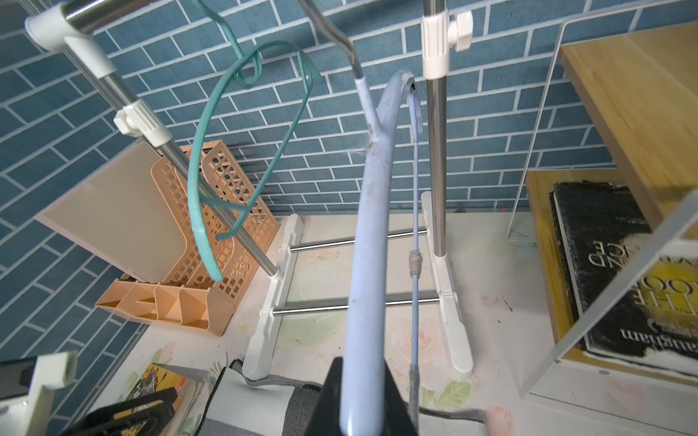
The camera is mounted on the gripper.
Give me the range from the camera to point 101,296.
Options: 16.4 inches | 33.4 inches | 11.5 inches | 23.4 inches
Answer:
23.4 inches
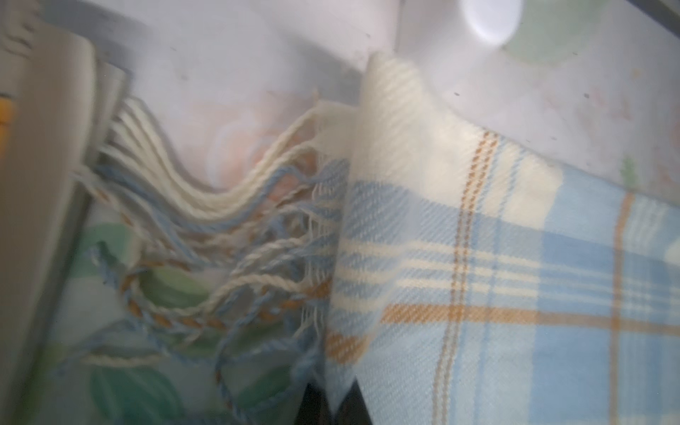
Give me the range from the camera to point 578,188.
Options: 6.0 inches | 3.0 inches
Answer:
6.0 inches
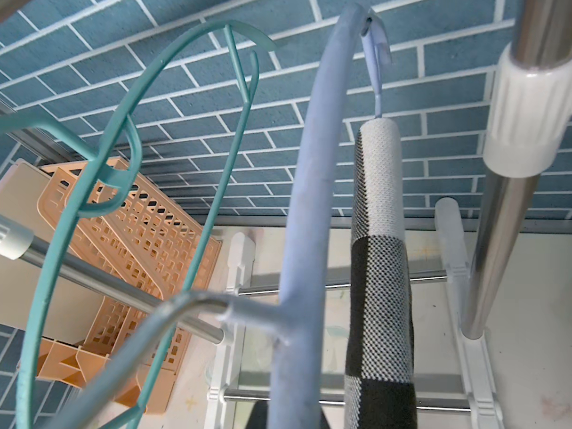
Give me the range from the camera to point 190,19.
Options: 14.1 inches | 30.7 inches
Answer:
14.1 inches
